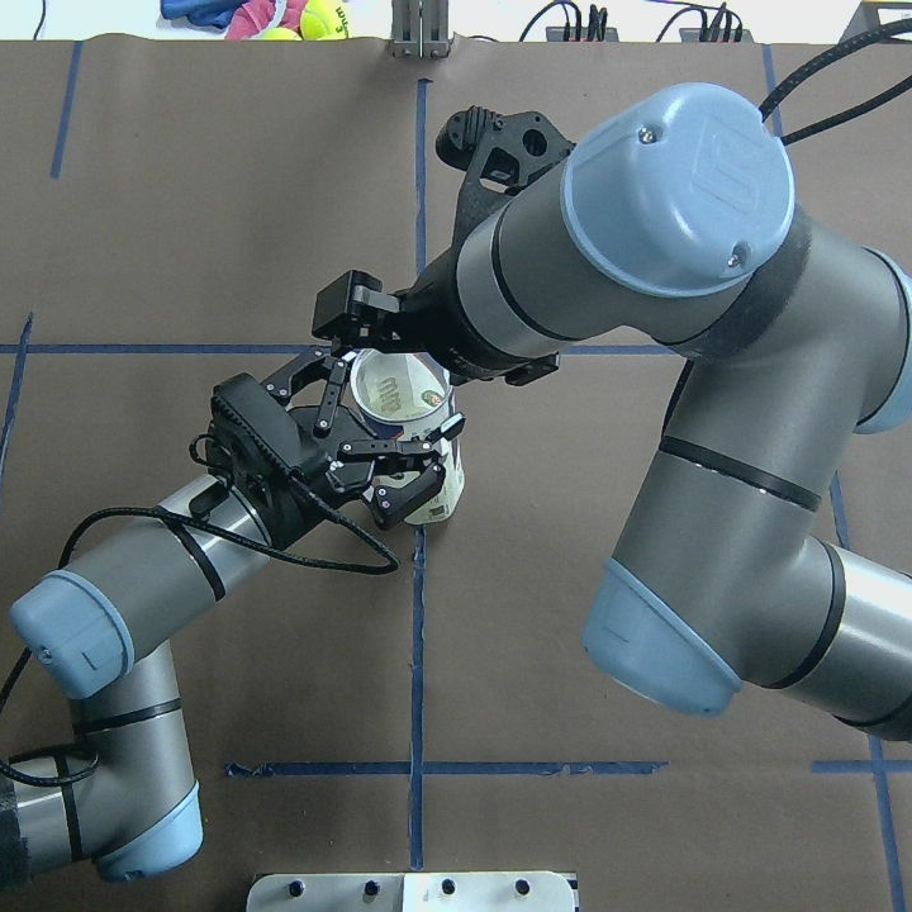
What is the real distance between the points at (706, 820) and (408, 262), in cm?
60.0
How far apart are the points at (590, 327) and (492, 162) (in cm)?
12.7
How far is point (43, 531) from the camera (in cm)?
82.4
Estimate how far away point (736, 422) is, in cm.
37.6
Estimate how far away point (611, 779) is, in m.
0.76
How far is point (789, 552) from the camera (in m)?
0.38
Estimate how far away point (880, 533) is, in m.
0.83
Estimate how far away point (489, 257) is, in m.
0.41
